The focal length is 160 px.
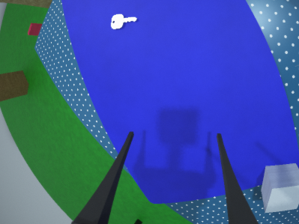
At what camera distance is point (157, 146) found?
210 mm

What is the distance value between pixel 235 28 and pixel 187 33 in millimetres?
50

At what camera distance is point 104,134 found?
0.250 m

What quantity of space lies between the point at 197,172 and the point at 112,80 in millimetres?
163

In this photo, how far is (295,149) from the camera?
0.430 ft

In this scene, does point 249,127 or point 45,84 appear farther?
point 45,84

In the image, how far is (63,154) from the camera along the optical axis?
2.060 m

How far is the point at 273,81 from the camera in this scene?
0.126 m

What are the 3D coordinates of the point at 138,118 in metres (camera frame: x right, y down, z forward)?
(-0.014, 0.009, 0.209)

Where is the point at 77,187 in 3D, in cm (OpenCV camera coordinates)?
(-116.6, 117.5, 222.2)

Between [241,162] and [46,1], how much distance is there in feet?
2.481

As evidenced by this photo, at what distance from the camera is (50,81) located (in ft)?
5.716

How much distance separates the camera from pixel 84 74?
0.232m

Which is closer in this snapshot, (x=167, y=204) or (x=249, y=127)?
(x=249, y=127)

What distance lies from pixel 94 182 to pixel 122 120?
2.042 metres

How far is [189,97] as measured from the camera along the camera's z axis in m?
0.172

